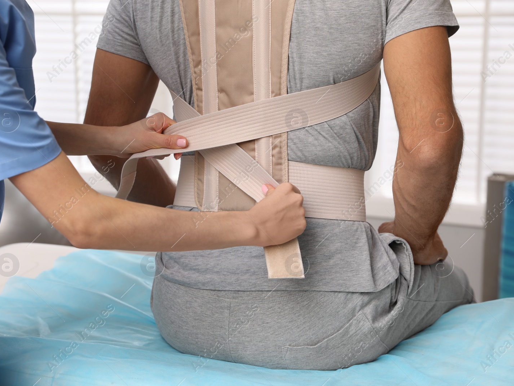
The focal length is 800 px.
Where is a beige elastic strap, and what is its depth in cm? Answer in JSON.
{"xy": [270, 115], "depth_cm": 124.5}
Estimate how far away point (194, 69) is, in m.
1.297
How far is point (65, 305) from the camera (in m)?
1.639
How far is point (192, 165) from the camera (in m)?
1.339
